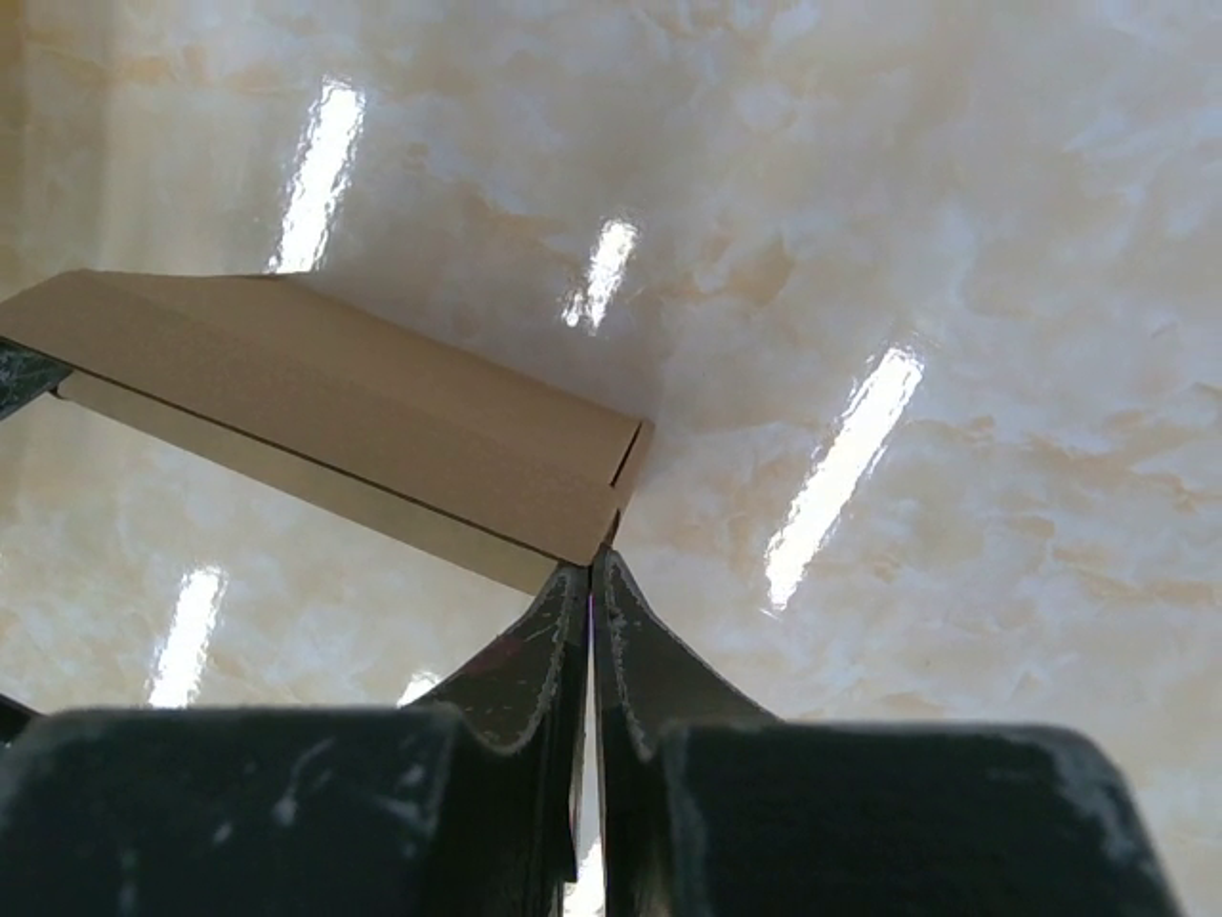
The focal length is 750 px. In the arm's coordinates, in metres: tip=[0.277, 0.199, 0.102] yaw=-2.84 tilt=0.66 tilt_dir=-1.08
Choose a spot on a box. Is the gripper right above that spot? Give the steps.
Box: at (405, 434)
Where the gripper would land: (636, 464)
Offset right in the picture ≈ -0.037 m
Offset up in the picture ≈ 0.024 m
Picture right, in the arm's axes = (cos(yaw), sin(yaw)) = (cos(-2.84), sin(-2.84)) = (-0.955, -0.297)
Picture up, in the arm's axes = (-sin(yaw), cos(yaw)) = (0.297, -0.955)
Move = offset right · picture right + offset up · picture up = -0.037 · (-0.955, -0.297) + 0.024 · (0.297, -0.955) = (0.042, -0.012) m
New position = tip + move = (0.277, 0.199) + (0.042, -0.012) = (0.319, 0.187) m
Length of the move = √(0.042² + (-0.012)²) = 0.044 m
Lined up (within 0.02 m)? 0.044 ≥ 0.02, so no
